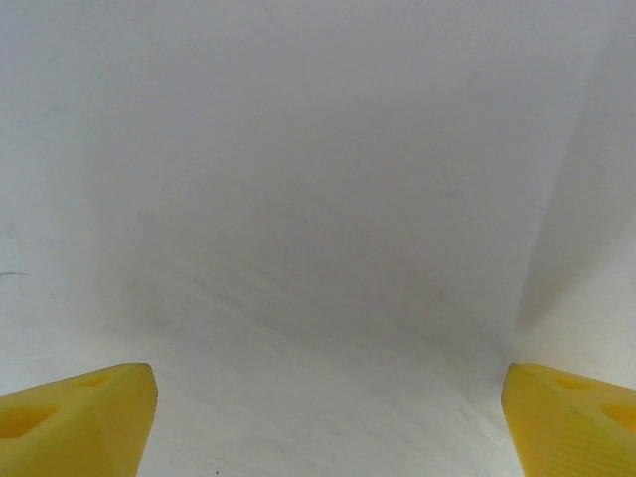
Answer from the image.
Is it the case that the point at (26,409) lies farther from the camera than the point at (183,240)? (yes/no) no
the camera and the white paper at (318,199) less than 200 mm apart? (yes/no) yes
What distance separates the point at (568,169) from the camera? 83 mm
